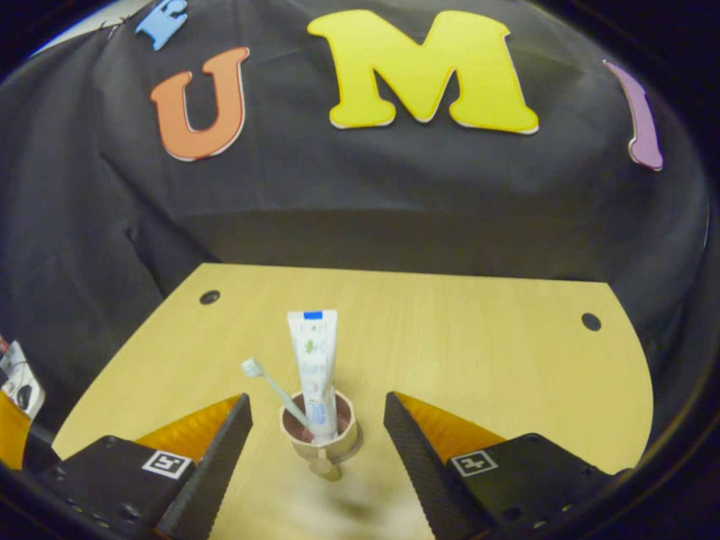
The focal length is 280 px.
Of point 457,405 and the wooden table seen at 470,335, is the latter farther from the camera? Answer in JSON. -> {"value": true}
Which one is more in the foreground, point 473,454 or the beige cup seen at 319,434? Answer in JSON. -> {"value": "point 473,454"}
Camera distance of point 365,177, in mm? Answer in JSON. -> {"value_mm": 459}
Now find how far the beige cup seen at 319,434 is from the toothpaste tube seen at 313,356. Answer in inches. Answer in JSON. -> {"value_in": 4.2}
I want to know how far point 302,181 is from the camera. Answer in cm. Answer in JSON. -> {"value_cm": 49.0}
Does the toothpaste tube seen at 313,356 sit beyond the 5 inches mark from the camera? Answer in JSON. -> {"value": true}
